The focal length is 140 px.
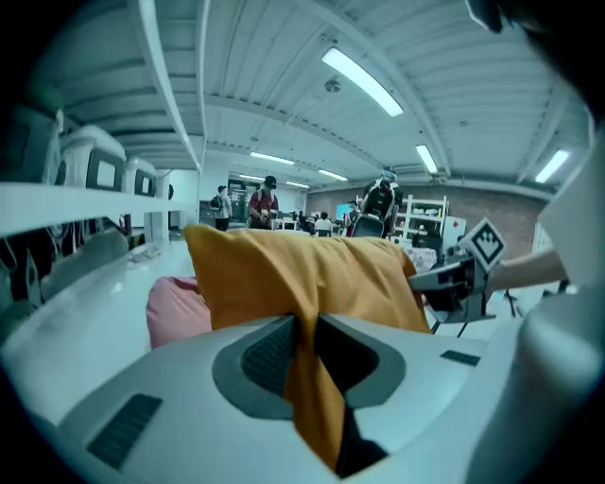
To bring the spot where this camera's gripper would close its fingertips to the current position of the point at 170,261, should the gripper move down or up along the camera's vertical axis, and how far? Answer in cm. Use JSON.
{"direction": "down", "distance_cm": 8.5}

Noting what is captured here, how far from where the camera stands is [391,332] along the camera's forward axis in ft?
0.21

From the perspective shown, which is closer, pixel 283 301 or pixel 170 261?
pixel 283 301

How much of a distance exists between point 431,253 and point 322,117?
9.687 feet

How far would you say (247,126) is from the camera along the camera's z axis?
2560 mm

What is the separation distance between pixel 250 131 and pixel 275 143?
760 mm

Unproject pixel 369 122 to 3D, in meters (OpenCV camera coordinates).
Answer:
(1.236, -2.268, 2.064)

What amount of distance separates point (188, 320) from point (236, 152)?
4.81m

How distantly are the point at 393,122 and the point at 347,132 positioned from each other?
3.322 feet

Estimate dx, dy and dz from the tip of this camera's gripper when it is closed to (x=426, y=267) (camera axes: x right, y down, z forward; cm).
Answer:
(162.1, 26.7, 141.4)

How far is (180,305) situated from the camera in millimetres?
181

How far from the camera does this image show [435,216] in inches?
116.60

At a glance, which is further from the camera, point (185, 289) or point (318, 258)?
point (185, 289)

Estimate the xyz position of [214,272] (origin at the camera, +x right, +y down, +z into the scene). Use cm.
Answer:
(-7.4, 2.5, 10.5)

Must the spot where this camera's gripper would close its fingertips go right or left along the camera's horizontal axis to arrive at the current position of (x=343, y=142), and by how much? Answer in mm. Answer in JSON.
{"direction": "right", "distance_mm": 948}

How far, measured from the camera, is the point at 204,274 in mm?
105

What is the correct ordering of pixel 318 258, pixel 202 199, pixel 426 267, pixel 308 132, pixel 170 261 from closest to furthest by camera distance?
pixel 318 258 → pixel 170 261 → pixel 426 267 → pixel 308 132 → pixel 202 199

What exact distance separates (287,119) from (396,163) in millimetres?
3275

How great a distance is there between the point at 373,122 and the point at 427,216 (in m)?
2.80

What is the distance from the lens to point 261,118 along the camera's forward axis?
2292mm

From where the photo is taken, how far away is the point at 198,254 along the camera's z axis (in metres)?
0.10

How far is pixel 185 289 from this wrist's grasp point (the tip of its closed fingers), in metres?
0.25

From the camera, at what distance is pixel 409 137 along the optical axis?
2.12m

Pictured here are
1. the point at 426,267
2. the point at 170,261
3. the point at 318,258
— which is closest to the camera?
the point at 318,258

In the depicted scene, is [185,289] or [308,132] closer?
[185,289]

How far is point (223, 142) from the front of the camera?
3.26m

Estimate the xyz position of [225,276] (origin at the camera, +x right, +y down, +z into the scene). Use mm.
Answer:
(-63, 27, 106)
